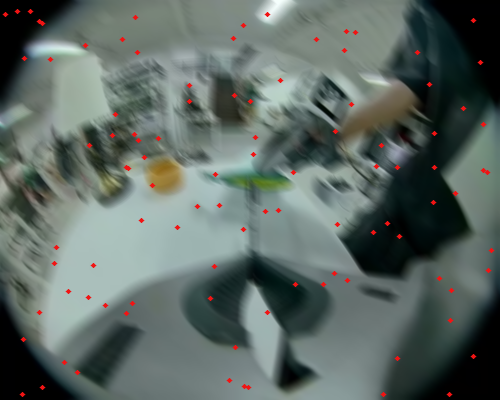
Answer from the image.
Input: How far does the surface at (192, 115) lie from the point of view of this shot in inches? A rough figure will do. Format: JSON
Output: {"estimate_in": 87}
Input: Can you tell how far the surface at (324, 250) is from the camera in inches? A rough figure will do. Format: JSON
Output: {"estimate_in": 8}
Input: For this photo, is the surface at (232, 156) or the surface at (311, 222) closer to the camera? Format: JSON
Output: {"estimate": "surface at (311, 222)"}
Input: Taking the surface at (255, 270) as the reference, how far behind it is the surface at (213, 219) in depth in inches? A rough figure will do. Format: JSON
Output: {"estimate_in": 5}
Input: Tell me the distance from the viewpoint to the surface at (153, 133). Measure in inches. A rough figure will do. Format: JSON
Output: {"estimate_in": 81}
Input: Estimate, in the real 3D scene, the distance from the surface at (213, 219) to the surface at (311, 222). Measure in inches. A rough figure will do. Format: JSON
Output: {"estimate_in": 8}
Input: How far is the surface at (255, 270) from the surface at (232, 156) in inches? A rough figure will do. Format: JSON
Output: {"estimate_in": 94}
